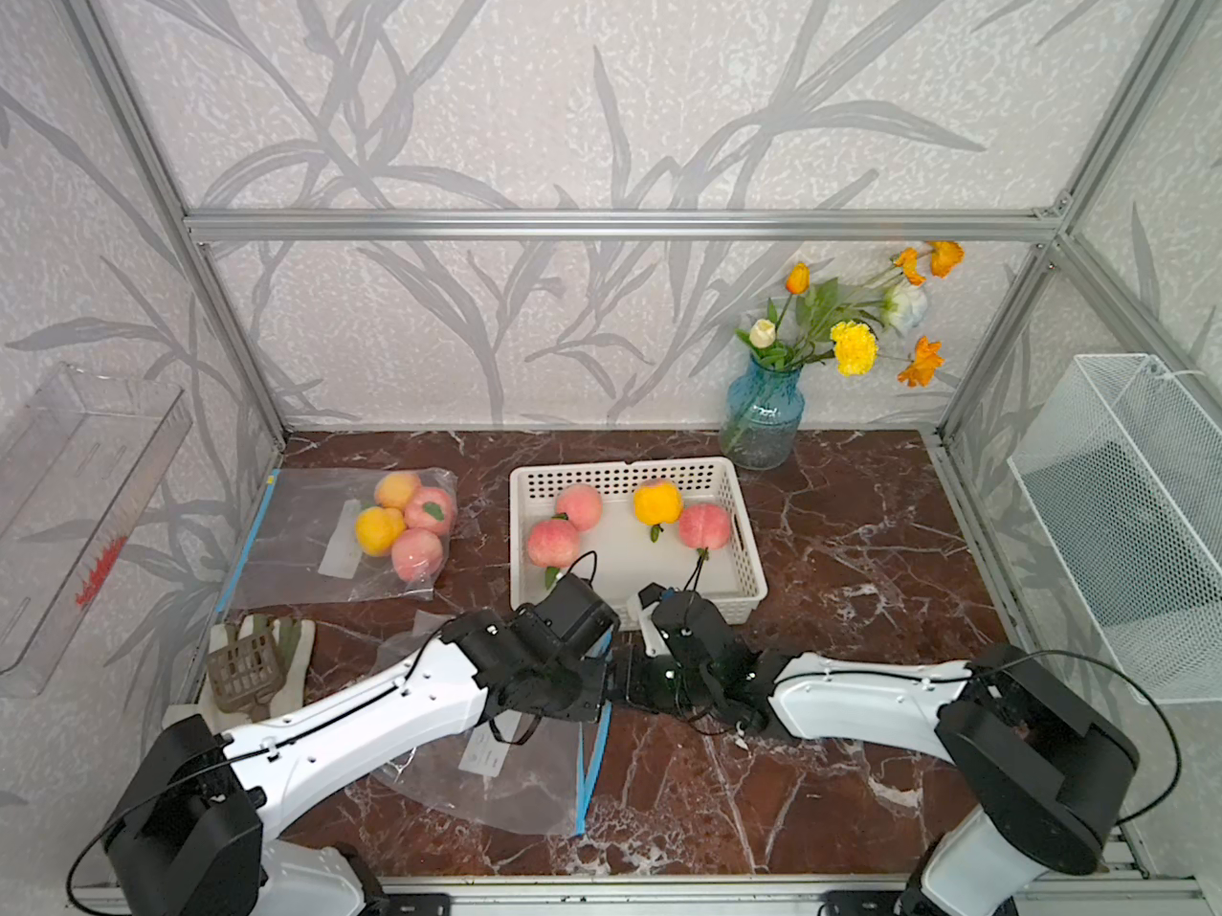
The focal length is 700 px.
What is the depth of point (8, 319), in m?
0.701
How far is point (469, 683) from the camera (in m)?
0.535
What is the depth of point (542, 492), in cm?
110.6
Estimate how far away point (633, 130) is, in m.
0.892
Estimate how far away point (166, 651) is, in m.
0.960
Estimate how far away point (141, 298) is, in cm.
90.5
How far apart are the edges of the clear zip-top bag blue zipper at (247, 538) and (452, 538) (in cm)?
33.3
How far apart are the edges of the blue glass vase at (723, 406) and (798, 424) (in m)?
0.120
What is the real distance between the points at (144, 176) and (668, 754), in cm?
97.9
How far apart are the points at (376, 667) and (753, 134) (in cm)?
85.2
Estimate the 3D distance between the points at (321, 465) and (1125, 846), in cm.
122.5
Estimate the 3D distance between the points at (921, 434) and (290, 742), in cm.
114.5
